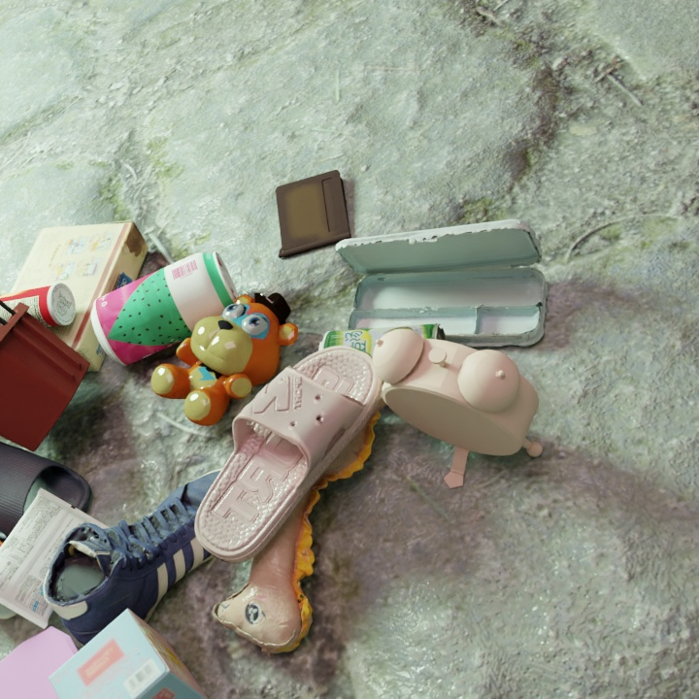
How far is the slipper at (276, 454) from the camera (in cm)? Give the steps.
Edge pixels: (360, 351), (202, 546)
Physical span across the line of sight ≈ 23.3 cm
Span in pixels = √((360 − 202)² + (546 − 351)²) = 251 px
Focal length ≈ 890 px
Distance = focal length × physical span ÷ span in pixels = 890 × 23.3 ÷ 251 = 82.6 cm
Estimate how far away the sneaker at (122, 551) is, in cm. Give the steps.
Edge pixels: (217, 472), (76, 641)
Physical span across the line of sight ≈ 21.3 cm
Span in pixels = √((217 − 76)² + (641 − 472)²) = 220 px
Distance = focal length × physical span ÷ span in pixels = 890 × 21.3 ÷ 220 = 86.2 cm
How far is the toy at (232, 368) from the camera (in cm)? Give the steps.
Edge pixels: (163, 397), (284, 298)
Physical span across the line of sight ≈ 17.4 cm
Span in pixels = √((284 − 163)² + (397 − 298)²) = 156 px
Distance = focal length × physical span ÷ span in pixels = 890 × 17.4 ÷ 156 = 99.3 cm
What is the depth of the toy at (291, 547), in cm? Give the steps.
Edge pixels: (378, 416), (214, 619)
Physical span across the line of sight ≈ 24.8 cm
Span in pixels = √((378 − 214)² + (619 − 416)²) = 261 px
Distance = focal length × physical span ÷ span in pixels = 890 × 24.8 ÷ 261 = 84.6 cm
